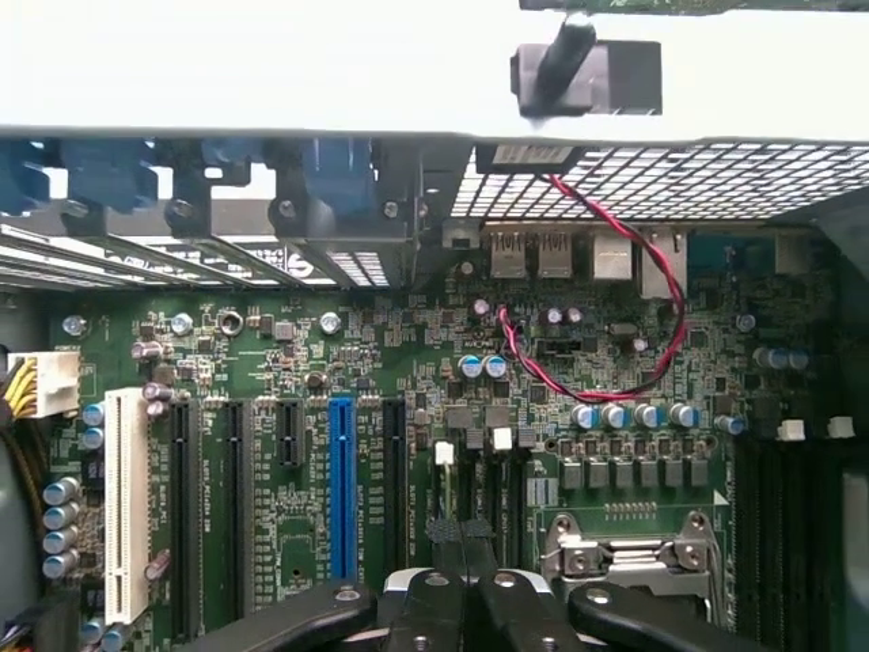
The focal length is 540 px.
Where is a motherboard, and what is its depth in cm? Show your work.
Position in the image: (318, 424)
Edge pixels: (52, 459), (793, 429)
Span in pixels = √((793 - 52)² + (459 - 429)²) = 742 px
True span ≈ 28.9 cm
Distance from the camera = focal length × true span / span in pixels = 540 × 28.9 / 742 = 21.0 cm
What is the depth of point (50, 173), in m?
0.100
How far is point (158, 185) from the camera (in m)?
0.101
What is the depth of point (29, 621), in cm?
18.6
